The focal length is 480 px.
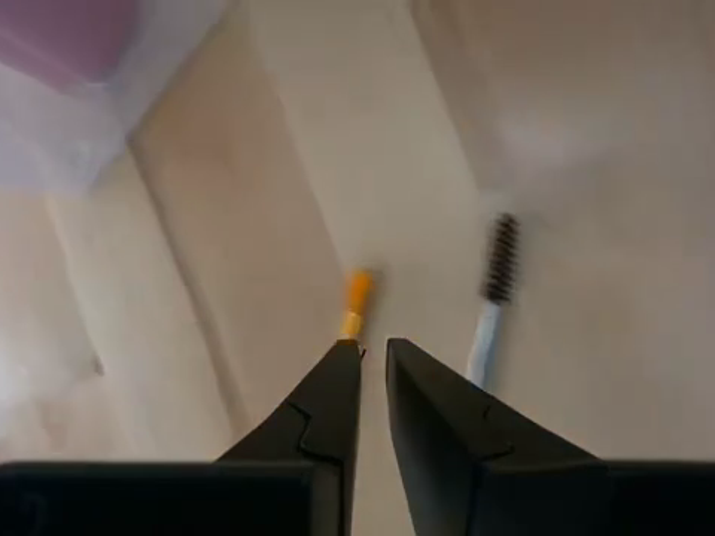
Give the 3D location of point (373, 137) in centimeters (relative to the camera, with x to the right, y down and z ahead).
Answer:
(0.4, -3.8, 14.1)

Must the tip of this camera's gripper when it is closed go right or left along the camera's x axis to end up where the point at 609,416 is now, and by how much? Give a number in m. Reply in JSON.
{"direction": "right", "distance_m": 0.065}

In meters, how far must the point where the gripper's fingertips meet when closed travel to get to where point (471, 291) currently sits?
0.042

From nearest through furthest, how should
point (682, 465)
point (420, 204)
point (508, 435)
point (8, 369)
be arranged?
point (682, 465) < point (508, 435) < point (420, 204) < point (8, 369)

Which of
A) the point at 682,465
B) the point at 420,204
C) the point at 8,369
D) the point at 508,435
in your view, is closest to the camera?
the point at 682,465

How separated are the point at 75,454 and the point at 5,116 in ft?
0.391

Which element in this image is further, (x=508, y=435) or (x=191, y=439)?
(x=191, y=439)

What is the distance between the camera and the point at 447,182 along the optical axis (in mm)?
138

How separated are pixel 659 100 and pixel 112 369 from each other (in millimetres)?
180

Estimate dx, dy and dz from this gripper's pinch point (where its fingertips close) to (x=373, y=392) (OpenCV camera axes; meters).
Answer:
(0.001, 0.017, 0.033)

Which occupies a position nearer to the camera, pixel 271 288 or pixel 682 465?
pixel 682 465

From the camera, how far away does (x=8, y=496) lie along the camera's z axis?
0.109 feet

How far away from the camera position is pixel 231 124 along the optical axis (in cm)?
14.8

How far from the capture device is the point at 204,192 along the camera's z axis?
0.149 metres

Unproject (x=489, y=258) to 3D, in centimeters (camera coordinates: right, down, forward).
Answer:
(3.6, -0.3, 13.7)

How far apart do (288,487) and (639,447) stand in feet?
0.432

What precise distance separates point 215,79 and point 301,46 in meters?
0.029

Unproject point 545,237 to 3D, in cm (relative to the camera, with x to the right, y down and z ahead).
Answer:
(5.1, -0.8, 13.5)

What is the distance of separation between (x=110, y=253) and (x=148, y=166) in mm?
32

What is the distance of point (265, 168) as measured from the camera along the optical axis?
0.146 meters

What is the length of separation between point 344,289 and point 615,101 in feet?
0.292

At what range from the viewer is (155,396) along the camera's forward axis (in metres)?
0.153

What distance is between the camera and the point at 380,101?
0.462 ft

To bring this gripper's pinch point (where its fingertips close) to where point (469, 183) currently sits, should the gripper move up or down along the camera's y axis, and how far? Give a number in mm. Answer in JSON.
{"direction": "up", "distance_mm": 44}

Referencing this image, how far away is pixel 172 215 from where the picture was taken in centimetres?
15.1

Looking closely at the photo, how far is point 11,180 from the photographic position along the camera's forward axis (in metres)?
0.159

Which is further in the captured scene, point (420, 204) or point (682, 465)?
point (420, 204)
